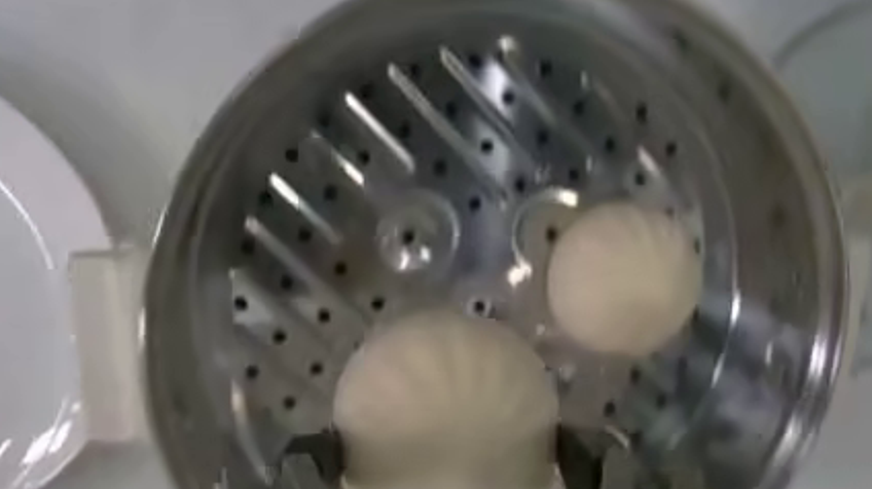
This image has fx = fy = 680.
Could you tell me the width of the tray baozi? Report lengths in cm. Roughly is fine. Answer: Approx. 7 cm.
